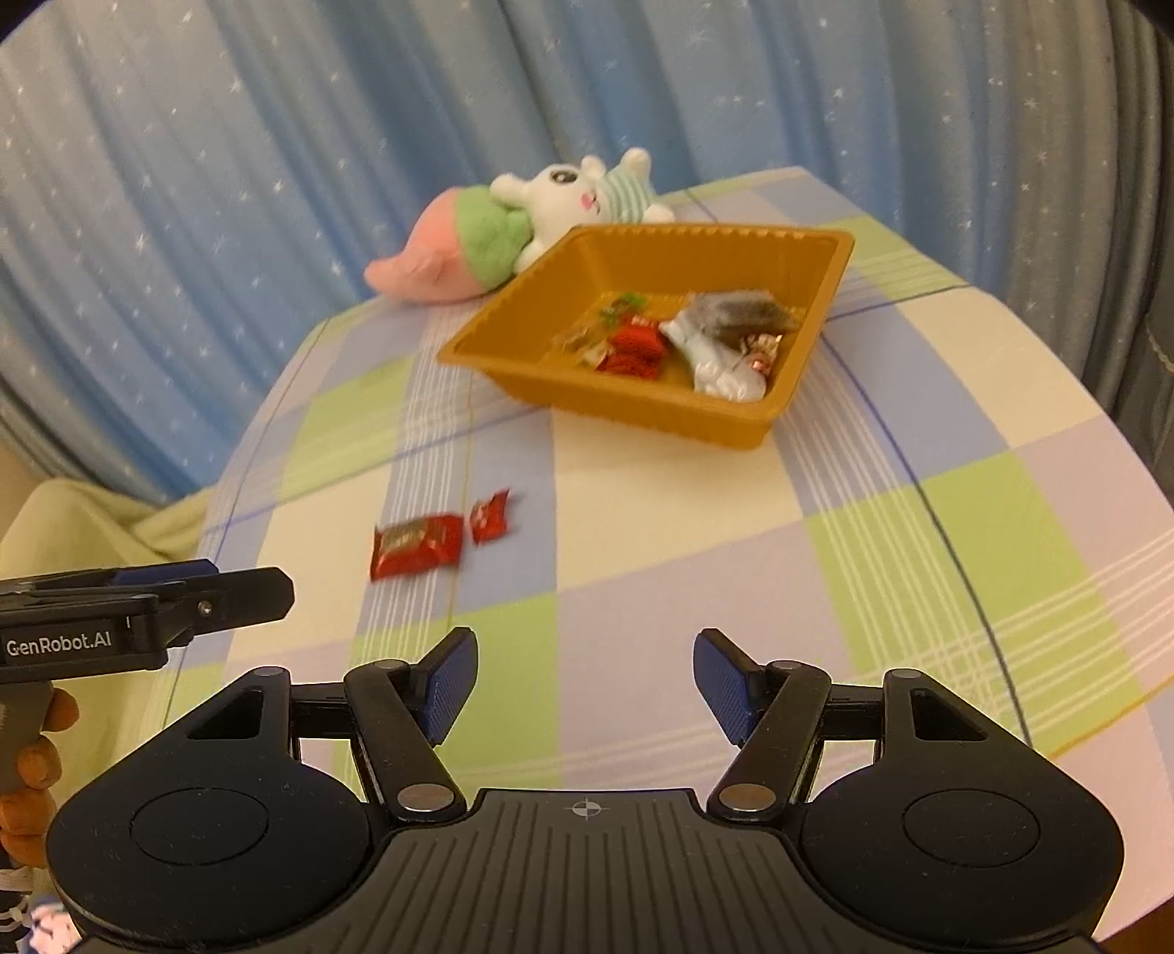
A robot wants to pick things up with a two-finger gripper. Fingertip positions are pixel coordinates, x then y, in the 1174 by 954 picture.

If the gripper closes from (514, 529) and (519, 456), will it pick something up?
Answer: No

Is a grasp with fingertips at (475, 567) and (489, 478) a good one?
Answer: Yes

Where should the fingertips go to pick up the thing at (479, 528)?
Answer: [[478, 561], [487, 484]]

